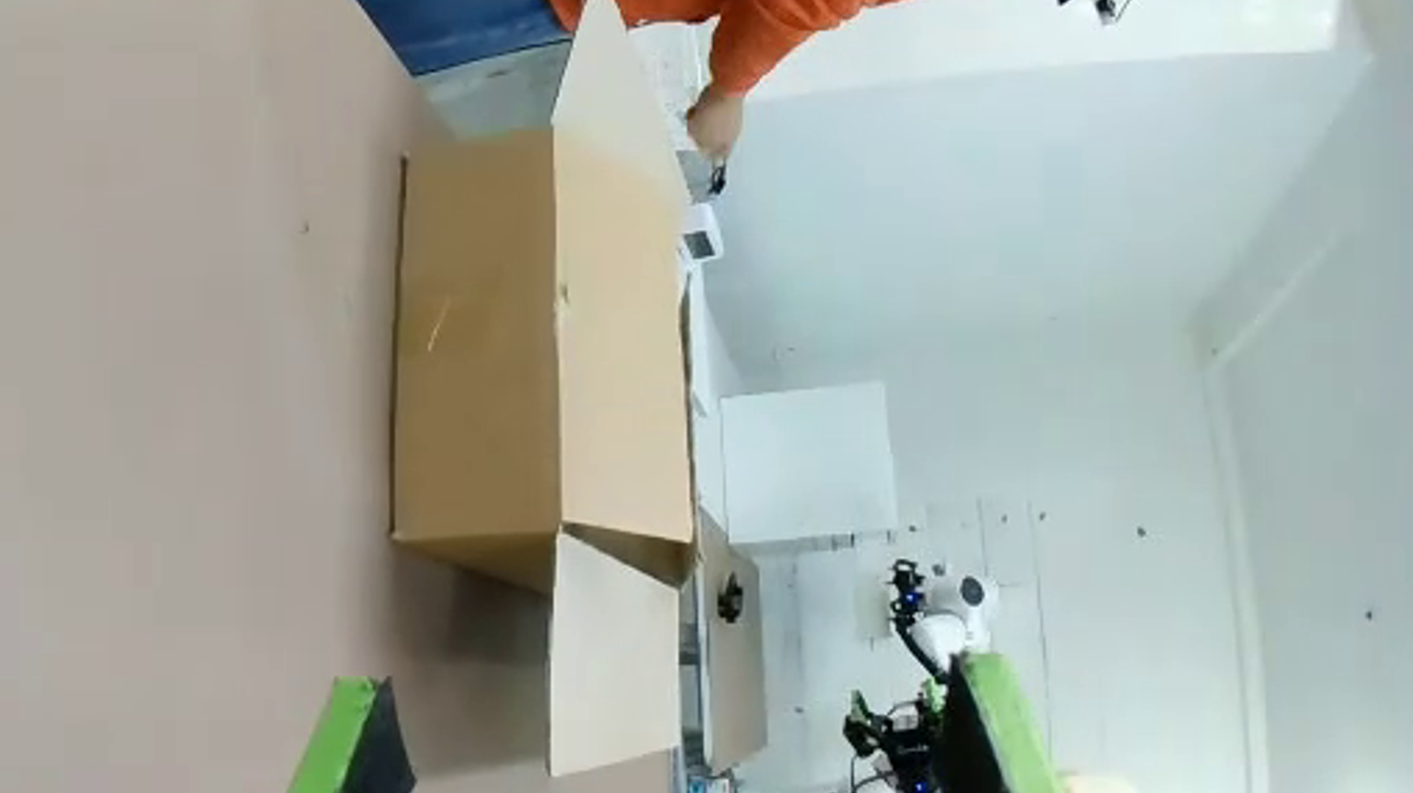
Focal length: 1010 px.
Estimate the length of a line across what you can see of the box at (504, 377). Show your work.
True size ~ 18.5 cm
Endpoints: (396, 380), (685, 373)
Size in the image = sqrt((685 - 396)**2 + (380 - 373)**2) = 289 px
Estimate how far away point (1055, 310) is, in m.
3.170
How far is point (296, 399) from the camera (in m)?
0.475
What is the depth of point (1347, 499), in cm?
217.8
